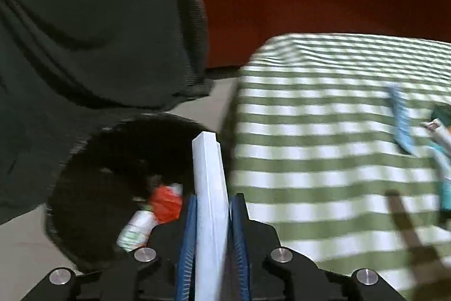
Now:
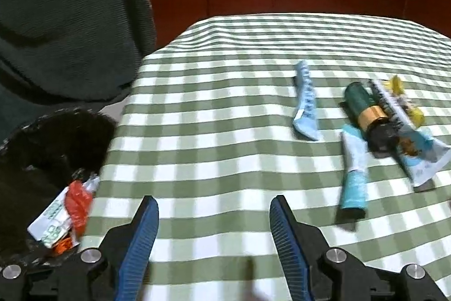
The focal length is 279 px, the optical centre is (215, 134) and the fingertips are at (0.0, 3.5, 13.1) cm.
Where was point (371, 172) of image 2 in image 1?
out of view
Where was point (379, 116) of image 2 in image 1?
out of view
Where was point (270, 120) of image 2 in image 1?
[377, 135]
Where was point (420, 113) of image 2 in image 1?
out of view
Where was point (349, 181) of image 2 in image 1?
[445, 189]
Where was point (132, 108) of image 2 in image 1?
[248, 117]
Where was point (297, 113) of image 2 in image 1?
[397, 130]
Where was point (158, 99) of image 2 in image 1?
[269, 110]
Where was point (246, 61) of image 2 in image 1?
[339, 80]
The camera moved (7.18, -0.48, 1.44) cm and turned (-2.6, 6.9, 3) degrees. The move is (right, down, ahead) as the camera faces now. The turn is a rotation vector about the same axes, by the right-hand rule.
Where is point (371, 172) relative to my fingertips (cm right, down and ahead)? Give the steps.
Same point in image 1: out of view, so can't triangulate
Depth ~ 18.3 cm
Right of the camera ~ 11.6 cm
Down from the camera ~ 2.8 cm
From the fingertips = (right, down, depth) - fingertips = (11.6, 2.8, 18.3) - (0.0, 3.5, 13.1) = (11.6, -0.7, 5.2) cm
Between the fingers? no
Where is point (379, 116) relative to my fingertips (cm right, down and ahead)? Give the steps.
Same point in image 1: out of view, so can't triangulate
Depth ~ 19.4 cm
Right of the camera ~ 13.1 cm
Down from the camera ~ -1.4 cm
From the fingertips = (right, down, depth) - fingertips = (13.1, -1.4, 19.4) - (0.0, 3.5, 13.1) = (13.1, -4.9, 6.3) cm
Between the fingers? no
